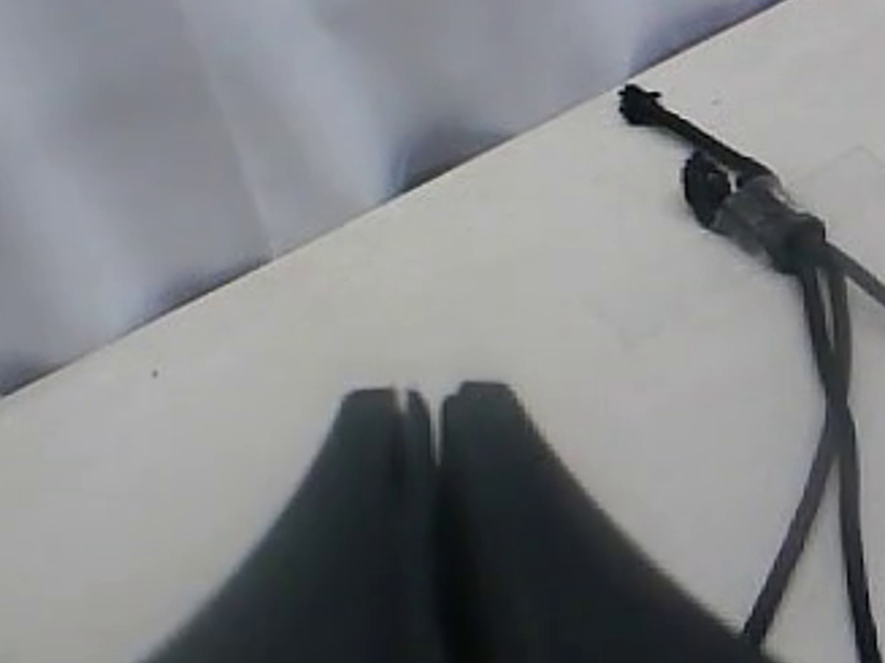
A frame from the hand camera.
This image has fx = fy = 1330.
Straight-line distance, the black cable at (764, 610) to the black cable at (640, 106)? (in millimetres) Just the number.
249
